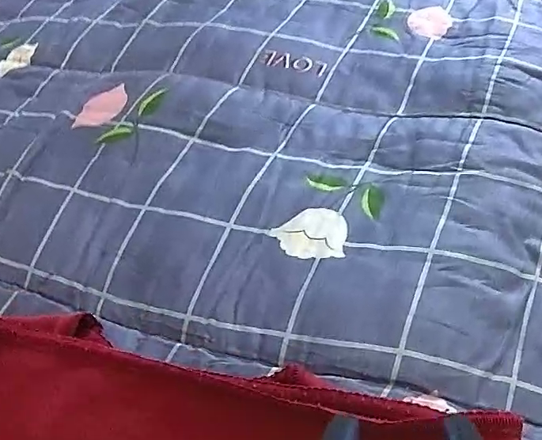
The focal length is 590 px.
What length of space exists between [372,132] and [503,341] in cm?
19.9

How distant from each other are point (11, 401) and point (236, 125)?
0.880 ft

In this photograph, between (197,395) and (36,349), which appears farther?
(36,349)

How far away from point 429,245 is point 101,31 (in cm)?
41.6

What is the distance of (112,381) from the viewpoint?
0.336m

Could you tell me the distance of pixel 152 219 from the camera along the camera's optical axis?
16.80 inches

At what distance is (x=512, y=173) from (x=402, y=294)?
128 mm

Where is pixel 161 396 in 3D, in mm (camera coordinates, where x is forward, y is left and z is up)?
(325, 66, -99)

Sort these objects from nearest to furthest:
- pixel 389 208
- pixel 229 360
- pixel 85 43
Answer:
1. pixel 229 360
2. pixel 389 208
3. pixel 85 43

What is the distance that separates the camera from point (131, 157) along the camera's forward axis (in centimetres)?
46.5

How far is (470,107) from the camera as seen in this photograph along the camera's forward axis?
1.452 feet

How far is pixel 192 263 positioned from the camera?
399 millimetres

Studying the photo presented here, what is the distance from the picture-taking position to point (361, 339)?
34.0 centimetres

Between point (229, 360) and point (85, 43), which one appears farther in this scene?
point (85, 43)

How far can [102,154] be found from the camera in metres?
0.471

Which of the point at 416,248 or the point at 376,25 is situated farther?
the point at 376,25

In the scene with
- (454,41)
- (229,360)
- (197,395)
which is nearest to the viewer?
(197,395)

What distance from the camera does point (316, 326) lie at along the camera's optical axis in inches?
13.90

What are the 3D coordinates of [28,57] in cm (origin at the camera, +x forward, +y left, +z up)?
(57.9, 26.7, 17.6)

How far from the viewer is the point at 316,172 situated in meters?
0.433

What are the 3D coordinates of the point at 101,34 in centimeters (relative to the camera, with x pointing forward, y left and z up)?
(57.8, 18.3, 19.3)

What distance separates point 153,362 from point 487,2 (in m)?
0.463

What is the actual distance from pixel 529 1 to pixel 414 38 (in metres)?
0.141
